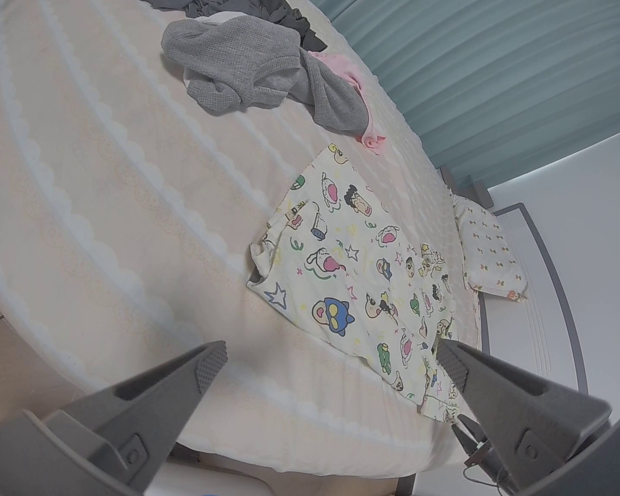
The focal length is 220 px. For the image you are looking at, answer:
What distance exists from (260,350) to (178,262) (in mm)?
107

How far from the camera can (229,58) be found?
0.210m

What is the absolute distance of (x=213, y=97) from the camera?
0.712ft

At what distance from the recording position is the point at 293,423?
19.2cm

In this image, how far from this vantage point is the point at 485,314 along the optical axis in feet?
3.047

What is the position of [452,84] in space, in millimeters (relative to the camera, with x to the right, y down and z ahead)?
(870, -1016, 1002)

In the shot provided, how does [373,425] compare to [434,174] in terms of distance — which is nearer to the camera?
[373,425]

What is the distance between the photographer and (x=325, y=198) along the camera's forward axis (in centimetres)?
32.9

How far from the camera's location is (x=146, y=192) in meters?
0.166

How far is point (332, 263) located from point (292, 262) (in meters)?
0.057

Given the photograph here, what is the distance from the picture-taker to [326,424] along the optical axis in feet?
0.701

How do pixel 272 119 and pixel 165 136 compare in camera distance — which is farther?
pixel 272 119

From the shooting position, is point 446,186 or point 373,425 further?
point 446,186

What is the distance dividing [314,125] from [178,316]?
37.8 cm

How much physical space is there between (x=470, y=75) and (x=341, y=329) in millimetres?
1615

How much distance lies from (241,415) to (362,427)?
17.5cm

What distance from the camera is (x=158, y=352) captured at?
0.143 m

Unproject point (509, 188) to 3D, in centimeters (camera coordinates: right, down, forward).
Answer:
(155.7, -45.4, 130.5)

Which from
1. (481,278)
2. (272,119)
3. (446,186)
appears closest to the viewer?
(272,119)

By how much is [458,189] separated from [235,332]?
195.7 cm

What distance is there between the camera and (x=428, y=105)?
3.809 feet

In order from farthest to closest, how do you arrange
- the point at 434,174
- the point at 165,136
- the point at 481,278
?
1. the point at 434,174
2. the point at 481,278
3. the point at 165,136

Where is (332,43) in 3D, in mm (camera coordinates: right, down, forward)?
(71, -804, 672)
